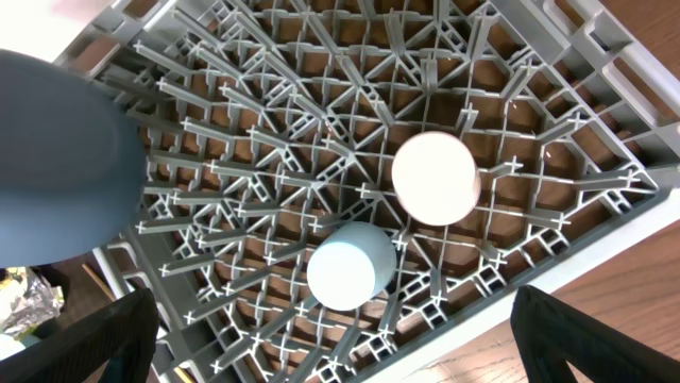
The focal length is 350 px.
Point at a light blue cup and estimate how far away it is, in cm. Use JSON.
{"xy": [351, 265], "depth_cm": 27.6}
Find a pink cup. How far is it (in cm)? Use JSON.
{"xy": [435, 178], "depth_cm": 24.0}
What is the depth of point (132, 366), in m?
0.081
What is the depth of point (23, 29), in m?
0.452
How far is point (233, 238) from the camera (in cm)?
37.8
